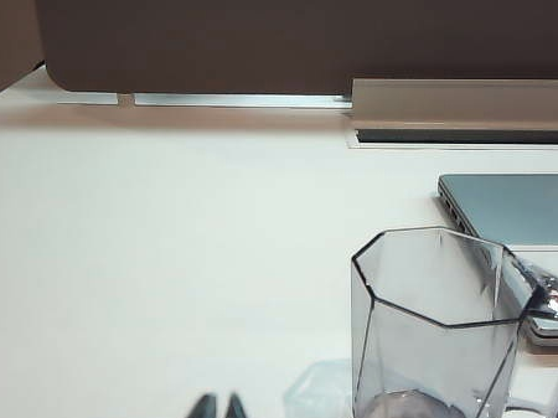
the surface at (320, 104) distance to camera (inches) = 31.8
range to the surface at (269, 238) (inches) = 18.7
the surface at (403, 215) / the surface at (269, 238) distance (inches) = 5.1
camera-to-surface at (371, 191) distance (inches) = 21.8
closest between the surface at (242, 19) and the surface at (403, 215) = surface at (403, 215)
the surface at (170, 184)-the surface at (482, 41) closer to camera = surface at (170, 184)
the surface at (371, 191) distance from the surface at (242, 19) (inches) = 12.3
